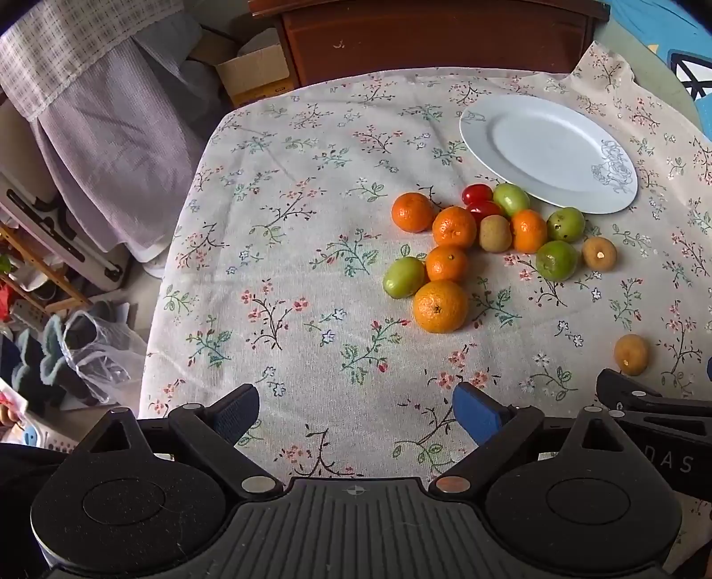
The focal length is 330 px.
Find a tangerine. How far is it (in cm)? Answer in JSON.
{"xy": [411, 212], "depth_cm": 23.5}
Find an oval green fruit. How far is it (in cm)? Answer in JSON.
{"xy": [404, 278], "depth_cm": 21.3}
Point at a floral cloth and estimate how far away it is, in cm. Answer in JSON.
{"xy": [288, 240], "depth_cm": 26.8}
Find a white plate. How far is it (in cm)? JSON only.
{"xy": [535, 143], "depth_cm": 28.4}
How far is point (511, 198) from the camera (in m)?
0.231
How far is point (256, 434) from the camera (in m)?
0.192
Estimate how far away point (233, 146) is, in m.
0.351
